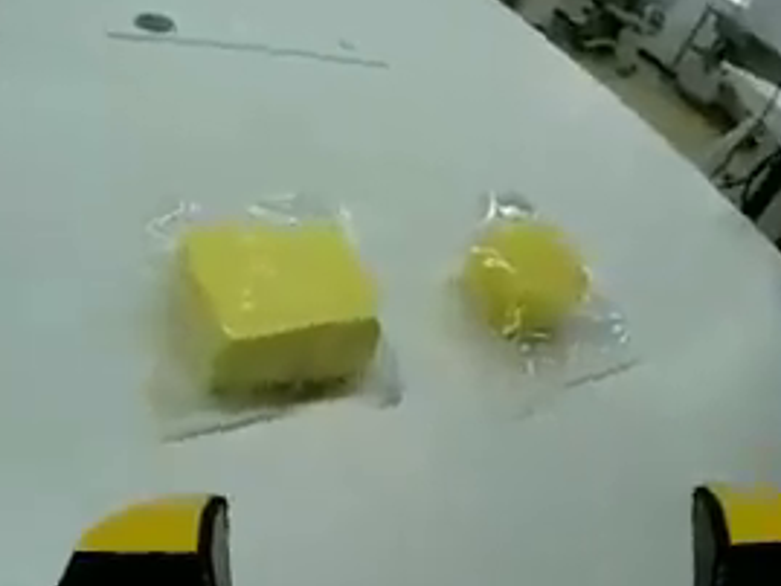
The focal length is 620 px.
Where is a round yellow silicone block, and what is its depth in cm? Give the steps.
Position in the image: (526, 279)
Edges: (481, 234), (566, 319)
Size in the image = √((566 - 481)² + (319 - 234)²) = 120 px
True size ≈ 7.6 cm
Depth = focal length · true size / size in the image = 620 · 7.6 / 120 = 39.3 cm
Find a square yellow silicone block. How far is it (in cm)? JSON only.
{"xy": [274, 300], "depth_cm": 26.8}
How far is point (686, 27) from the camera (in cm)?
469.5
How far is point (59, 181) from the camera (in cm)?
31.1
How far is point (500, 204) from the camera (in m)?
0.519
